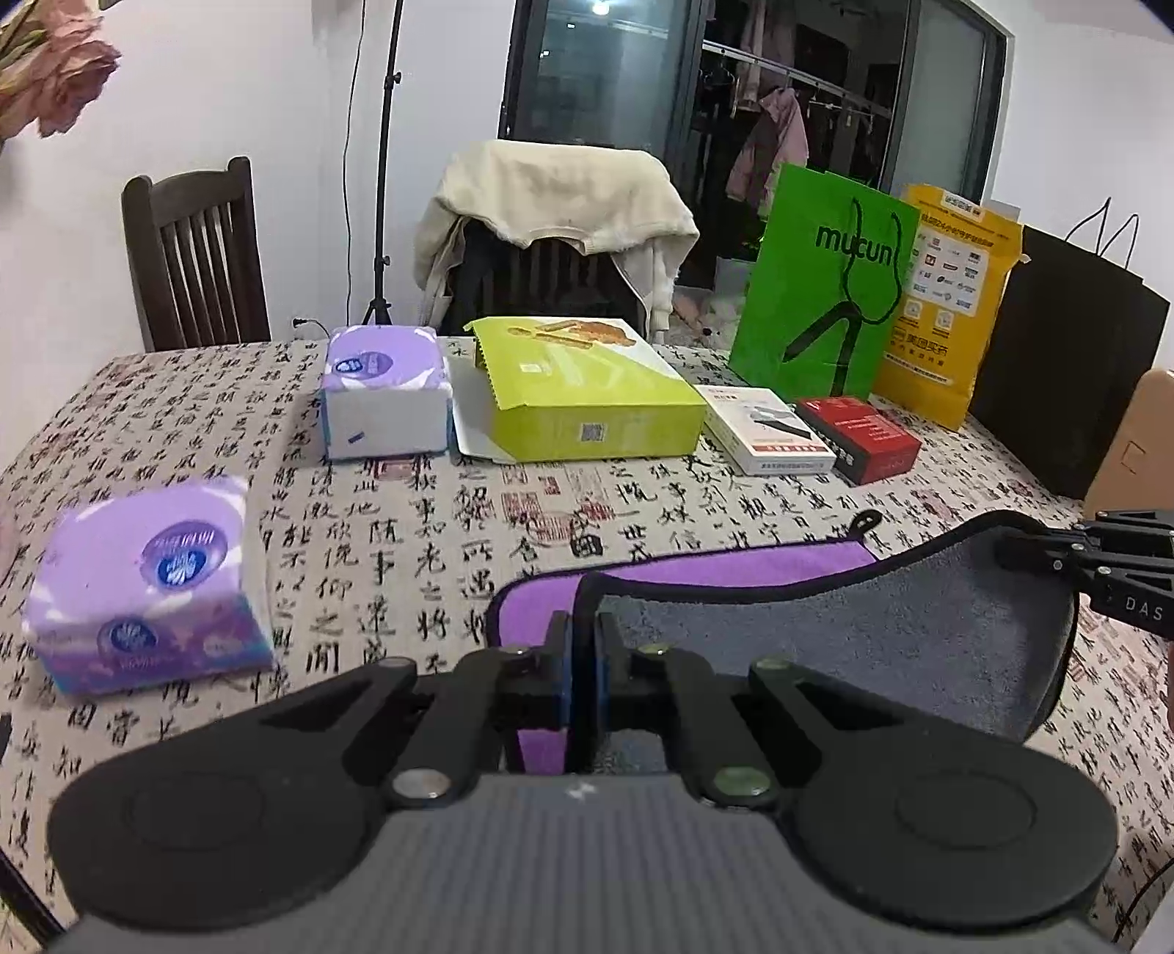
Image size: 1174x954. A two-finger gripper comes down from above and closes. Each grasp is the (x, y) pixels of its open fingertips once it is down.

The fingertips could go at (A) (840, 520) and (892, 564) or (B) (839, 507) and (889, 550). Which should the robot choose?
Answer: B

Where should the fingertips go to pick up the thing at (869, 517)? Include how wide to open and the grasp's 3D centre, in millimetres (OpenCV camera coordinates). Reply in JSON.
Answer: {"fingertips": [[838, 520], [886, 539]], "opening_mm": 45, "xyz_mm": [226, 33, 402]}

